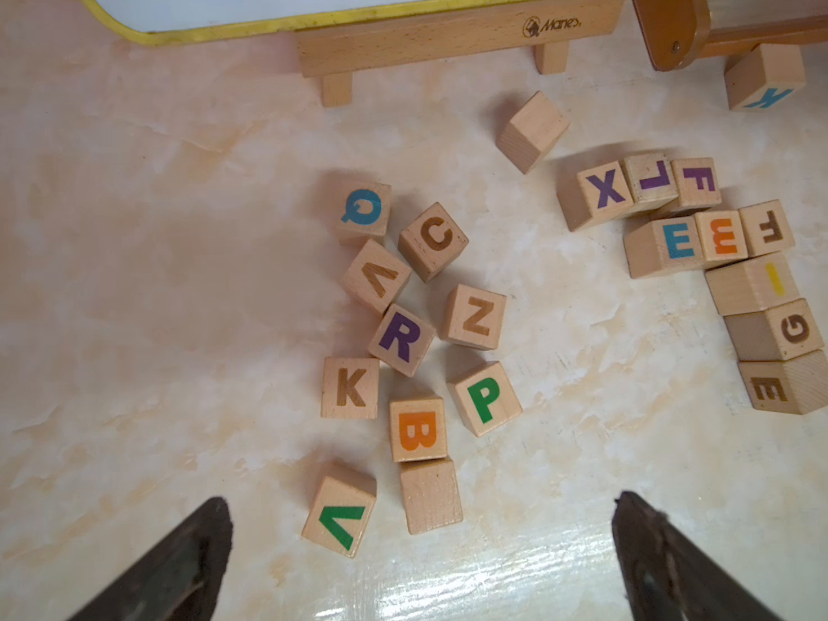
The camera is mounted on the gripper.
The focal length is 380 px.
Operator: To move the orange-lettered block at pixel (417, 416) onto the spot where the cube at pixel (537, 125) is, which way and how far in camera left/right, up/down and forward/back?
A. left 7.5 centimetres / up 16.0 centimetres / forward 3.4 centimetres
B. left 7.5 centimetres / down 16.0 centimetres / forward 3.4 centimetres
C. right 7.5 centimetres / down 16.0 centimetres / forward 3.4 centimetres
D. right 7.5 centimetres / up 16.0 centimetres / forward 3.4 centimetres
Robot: D
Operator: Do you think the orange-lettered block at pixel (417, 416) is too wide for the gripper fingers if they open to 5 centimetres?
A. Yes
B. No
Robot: B
